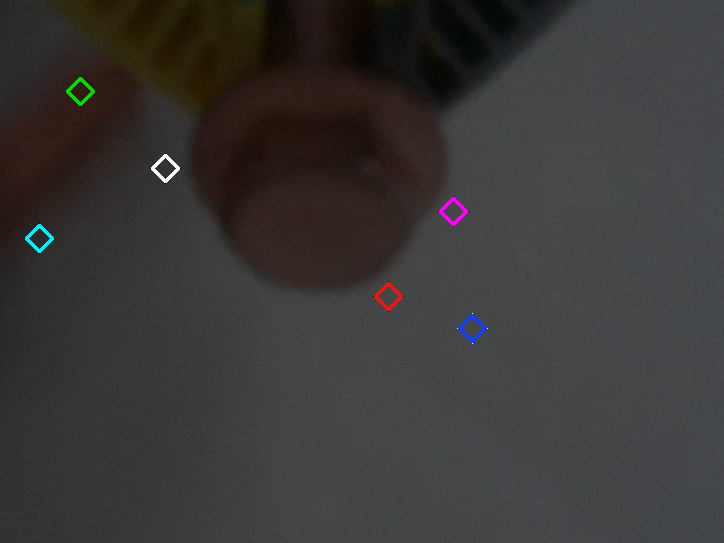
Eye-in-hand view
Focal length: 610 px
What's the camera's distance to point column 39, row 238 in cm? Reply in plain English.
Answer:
It's roughly 14.6 cm from the lens.
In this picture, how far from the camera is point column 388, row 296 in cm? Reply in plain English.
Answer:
15.8 cm.
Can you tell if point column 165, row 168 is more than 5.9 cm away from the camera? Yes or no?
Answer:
Yes
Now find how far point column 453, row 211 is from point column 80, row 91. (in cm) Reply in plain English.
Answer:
I get 8.6 cm.
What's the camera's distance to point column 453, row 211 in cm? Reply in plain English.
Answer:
Close to 14.4 cm.
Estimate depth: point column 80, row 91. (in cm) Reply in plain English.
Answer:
Its depth is about 12.7 cm.
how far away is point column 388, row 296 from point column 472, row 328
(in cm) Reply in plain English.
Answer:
About 2.4 cm apart.
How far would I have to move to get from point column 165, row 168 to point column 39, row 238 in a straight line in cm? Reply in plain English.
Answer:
~3.9 cm
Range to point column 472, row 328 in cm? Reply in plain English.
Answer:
I'd estimate 16.3 cm.
